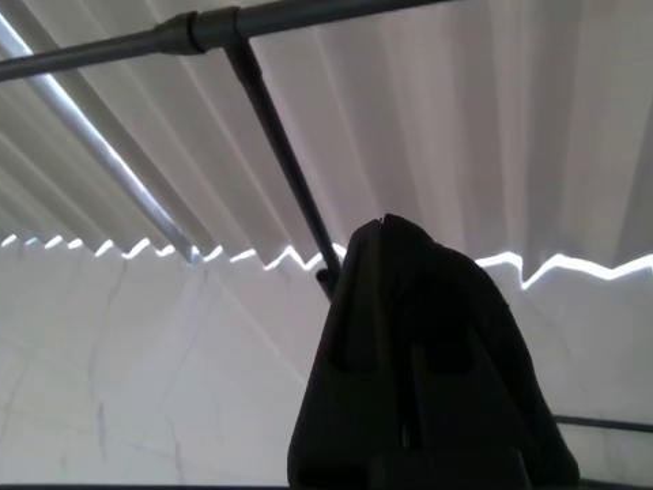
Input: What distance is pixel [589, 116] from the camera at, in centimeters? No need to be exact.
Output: 94 cm.
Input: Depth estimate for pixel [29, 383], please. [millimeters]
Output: 1751 mm.
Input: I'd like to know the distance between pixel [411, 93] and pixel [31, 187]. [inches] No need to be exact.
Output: 63 in.
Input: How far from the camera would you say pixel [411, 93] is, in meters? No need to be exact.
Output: 1.02 m.
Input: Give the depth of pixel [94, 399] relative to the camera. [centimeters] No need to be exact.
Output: 160 cm.
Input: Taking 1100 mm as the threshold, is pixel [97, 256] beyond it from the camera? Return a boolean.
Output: True
